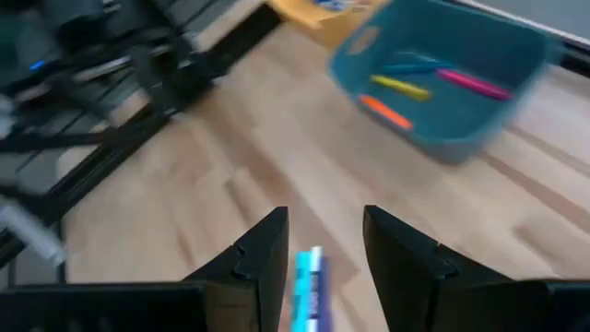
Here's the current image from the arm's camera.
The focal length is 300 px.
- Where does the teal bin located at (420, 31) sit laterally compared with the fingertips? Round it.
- 6in right
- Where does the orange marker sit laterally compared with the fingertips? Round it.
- 3in right
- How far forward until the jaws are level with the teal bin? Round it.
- 13in
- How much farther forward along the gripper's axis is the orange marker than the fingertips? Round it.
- 11in
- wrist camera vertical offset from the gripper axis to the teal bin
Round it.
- 3in up
